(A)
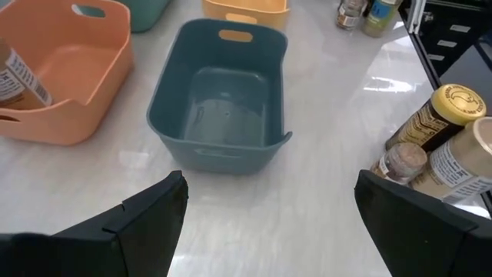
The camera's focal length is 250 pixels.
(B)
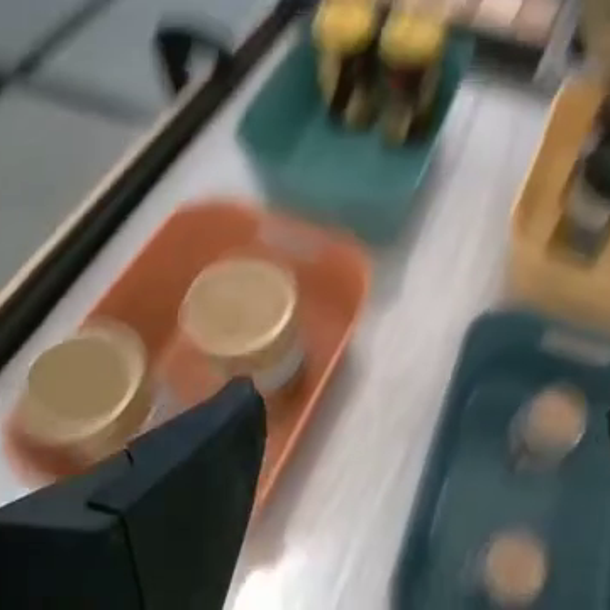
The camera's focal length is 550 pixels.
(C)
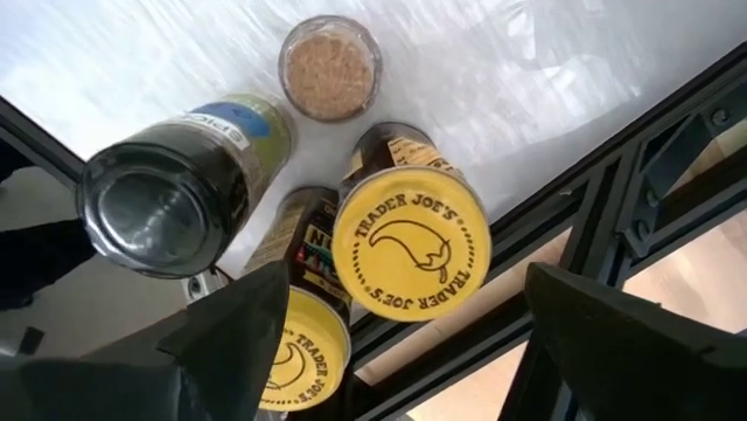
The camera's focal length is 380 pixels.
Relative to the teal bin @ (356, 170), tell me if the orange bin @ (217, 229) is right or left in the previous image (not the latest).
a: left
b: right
a: left
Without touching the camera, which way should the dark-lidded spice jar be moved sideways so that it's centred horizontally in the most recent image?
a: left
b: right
b: right
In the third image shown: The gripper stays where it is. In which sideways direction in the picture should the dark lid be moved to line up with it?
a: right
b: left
a: right
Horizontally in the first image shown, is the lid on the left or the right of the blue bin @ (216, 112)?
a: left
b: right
b: right
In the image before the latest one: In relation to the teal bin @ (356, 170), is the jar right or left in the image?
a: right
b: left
b: left
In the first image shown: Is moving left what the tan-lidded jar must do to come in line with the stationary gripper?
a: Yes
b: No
a: Yes
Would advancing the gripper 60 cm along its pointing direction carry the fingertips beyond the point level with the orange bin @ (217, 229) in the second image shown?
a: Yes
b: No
a: Yes
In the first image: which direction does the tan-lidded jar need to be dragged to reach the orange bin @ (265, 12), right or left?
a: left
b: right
a: left
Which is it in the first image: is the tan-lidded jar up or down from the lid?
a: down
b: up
a: down
